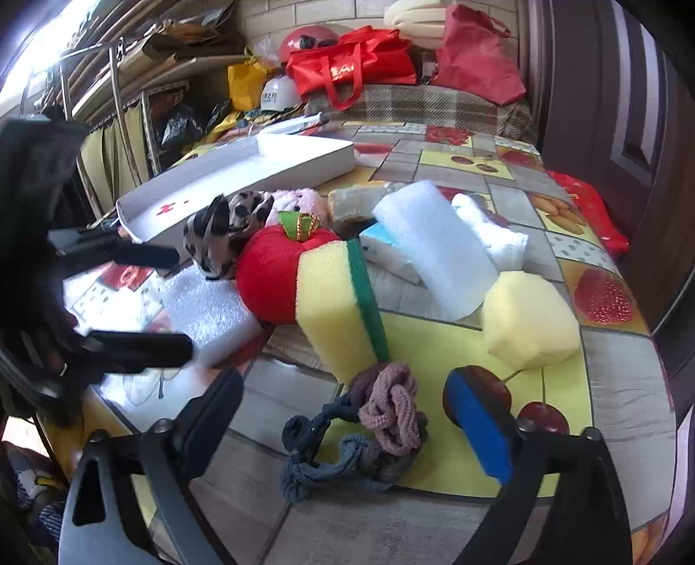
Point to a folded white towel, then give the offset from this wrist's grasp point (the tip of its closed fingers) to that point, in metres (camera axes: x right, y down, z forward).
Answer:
(494, 234), offset (0.106, -0.079, 0.038)

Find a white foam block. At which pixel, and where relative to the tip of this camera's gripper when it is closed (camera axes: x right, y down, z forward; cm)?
(434, 247), offset (5.2, -6.4, 2.2)

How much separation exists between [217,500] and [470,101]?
88.5cm

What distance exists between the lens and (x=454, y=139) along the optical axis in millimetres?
477

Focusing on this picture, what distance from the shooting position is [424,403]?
0.12 meters

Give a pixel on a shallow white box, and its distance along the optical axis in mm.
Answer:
(243, 174), 377 mm

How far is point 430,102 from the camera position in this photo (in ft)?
1.99

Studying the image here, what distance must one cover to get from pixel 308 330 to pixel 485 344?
0.361 ft

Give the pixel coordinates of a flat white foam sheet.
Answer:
[204,313]

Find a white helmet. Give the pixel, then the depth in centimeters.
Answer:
(277, 96), 78.5 centimeters

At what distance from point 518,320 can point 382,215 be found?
10.2 centimetres

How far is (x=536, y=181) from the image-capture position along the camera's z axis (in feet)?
1.09

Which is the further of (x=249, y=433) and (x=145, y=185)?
(x=145, y=185)

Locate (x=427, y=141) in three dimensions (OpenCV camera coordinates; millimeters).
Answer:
(172, -318, 476)

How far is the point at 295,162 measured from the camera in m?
0.40

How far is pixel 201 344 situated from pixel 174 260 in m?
0.08

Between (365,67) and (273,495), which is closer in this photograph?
(273,495)

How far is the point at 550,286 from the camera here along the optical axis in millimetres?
138

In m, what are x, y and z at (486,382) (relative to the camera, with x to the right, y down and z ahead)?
(0.078, 0.049, 0.128)

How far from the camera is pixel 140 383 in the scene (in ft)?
0.44

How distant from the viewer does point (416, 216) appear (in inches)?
6.10

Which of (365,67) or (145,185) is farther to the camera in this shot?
(365,67)

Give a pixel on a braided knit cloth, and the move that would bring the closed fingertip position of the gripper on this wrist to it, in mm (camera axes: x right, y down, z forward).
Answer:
(382,422), offset (12, 9, -42)
